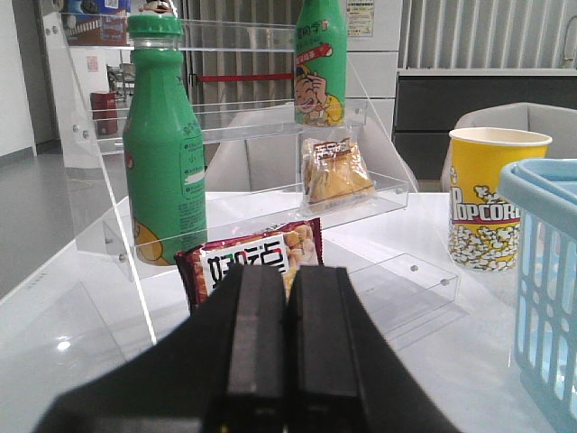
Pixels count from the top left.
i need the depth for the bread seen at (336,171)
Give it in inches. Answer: About 19.7 in.
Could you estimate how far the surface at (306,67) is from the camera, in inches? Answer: I'd say 20.8 in.
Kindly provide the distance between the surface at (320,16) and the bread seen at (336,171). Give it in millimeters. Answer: Estimated: 179 mm.
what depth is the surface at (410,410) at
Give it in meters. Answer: Its depth is about 0.066 m.
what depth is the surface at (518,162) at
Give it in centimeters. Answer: The camera is 37.3 cm from the surface at (518,162).
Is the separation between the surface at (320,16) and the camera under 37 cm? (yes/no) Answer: No.
